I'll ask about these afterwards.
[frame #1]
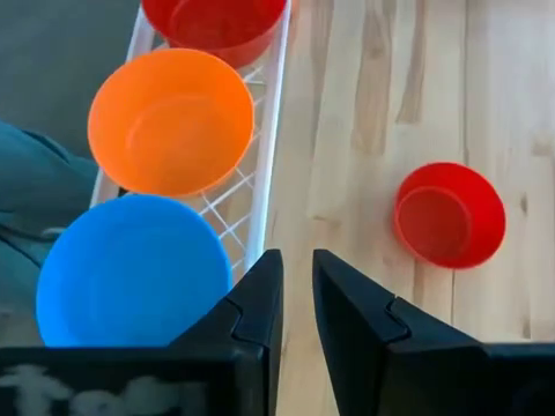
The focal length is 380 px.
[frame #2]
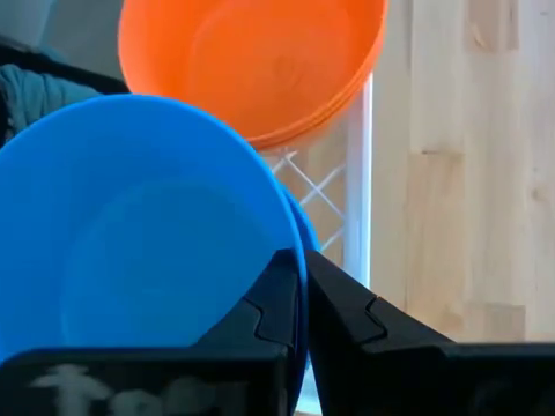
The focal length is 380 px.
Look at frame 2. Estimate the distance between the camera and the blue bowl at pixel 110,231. Roughly 0.14 meters from the viewpoint.
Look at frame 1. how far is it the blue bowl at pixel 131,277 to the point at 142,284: ~0.01 meters
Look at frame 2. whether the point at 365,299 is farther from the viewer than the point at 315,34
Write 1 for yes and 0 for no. 0
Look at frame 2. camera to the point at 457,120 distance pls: Depth: 0.33 meters.
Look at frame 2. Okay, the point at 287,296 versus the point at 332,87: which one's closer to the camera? Should be the point at 287,296.
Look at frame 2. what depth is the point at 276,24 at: I'd estimate 0.20 meters.
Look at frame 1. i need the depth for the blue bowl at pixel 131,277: Around 0.27 meters.
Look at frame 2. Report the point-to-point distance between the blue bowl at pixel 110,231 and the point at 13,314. Somewhere around 0.04 meters.
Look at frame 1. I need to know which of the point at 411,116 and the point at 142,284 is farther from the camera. The point at 411,116 lies farther out.
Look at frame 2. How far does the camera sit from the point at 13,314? About 0.13 meters.
